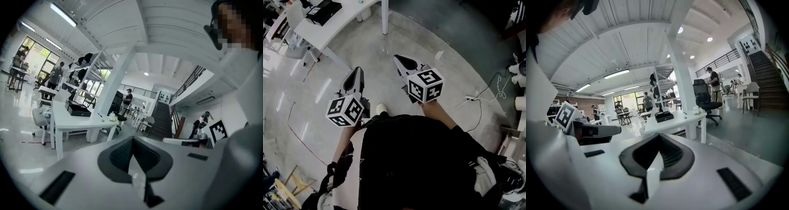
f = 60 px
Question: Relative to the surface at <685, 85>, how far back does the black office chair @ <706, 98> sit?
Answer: Roughly 28.1 cm.

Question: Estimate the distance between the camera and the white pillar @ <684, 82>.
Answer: Roughly 115.0 cm.

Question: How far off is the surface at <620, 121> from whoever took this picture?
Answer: Roughly 364.4 cm.

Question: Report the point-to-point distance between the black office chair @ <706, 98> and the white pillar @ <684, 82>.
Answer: Roughly 89.0 cm.

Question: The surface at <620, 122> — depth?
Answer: Roughly 375.4 cm.

